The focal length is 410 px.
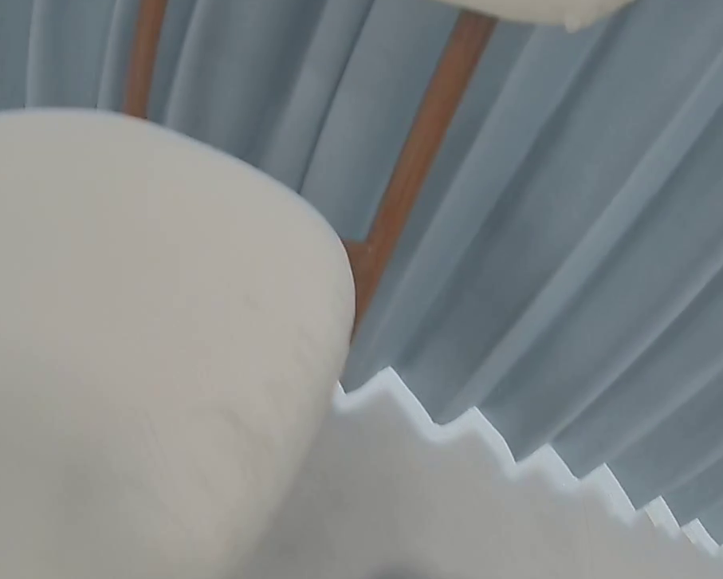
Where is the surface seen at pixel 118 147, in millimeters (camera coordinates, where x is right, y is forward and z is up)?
(-181, 291, 116)

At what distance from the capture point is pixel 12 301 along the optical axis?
146 millimetres

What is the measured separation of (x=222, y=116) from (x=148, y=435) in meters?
0.616

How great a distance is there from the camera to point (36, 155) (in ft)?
0.804

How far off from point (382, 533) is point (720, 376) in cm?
77.7

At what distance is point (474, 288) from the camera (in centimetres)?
71.1

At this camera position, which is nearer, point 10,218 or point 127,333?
point 127,333

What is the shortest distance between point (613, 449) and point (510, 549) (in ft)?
1.037

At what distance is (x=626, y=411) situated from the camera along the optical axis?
0.722 metres

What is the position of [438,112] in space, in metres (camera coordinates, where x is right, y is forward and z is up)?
(0.060, 0.326, 0.142)

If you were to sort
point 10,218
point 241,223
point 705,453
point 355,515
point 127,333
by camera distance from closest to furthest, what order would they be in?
point 127,333
point 10,218
point 241,223
point 355,515
point 705,453

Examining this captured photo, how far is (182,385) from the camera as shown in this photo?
14.7 cm

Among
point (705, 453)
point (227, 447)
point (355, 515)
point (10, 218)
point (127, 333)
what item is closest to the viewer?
point (227, 447)

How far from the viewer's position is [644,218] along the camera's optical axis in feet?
2.003

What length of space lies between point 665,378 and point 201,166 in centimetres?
82.1

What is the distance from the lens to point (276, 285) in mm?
221

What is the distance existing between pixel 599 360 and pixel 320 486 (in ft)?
1.733

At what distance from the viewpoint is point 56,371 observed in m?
0.131

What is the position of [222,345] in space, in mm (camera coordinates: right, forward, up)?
(-59, 171, -22)

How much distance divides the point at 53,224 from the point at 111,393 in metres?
0.122

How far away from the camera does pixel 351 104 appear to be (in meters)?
0.555

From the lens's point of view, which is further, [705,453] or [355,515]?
[705,453]

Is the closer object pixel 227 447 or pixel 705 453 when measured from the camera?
pixel 227 447
